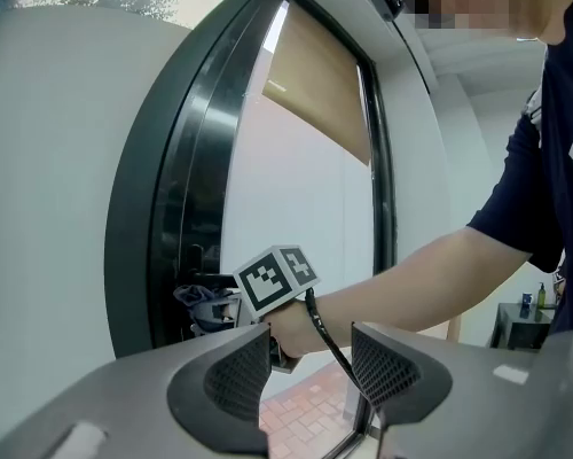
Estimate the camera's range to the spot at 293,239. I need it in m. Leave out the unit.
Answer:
0.460
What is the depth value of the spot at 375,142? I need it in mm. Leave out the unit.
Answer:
833
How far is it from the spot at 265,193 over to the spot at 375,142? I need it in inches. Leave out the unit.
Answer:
30.8
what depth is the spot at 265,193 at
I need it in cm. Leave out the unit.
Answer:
41.8
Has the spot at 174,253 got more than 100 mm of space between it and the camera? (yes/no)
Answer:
yes
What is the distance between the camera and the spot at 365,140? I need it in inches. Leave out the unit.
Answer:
28.5
